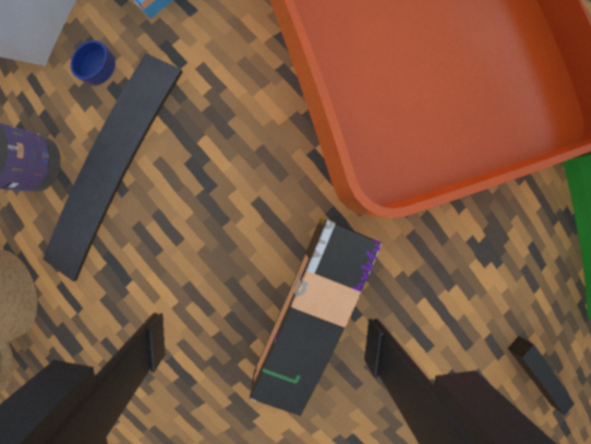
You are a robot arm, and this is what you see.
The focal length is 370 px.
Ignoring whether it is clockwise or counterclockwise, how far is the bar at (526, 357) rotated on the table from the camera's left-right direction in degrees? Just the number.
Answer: 45
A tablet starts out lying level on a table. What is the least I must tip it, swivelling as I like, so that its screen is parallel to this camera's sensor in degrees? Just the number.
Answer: 3
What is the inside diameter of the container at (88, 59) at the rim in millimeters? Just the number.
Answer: 27
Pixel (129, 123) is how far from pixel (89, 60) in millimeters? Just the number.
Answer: 66
